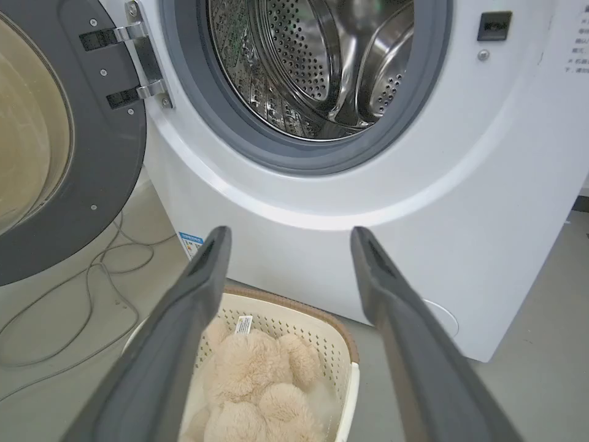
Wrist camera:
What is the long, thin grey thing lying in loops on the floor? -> A cable or hose
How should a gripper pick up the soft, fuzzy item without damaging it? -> Grasp a thick part of its body gently and lift it straight up, without pulling on its tag.
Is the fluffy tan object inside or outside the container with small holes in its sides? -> Inside
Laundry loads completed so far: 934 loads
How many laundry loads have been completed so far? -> 934 loads
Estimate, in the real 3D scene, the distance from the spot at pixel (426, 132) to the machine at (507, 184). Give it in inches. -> 3.6 inches
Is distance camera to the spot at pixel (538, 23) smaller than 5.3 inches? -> No
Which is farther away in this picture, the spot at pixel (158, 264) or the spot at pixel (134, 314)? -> The spot at pixel (158, 264)
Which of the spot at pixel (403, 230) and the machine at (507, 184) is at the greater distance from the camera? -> The spot at pixel (403, 230)
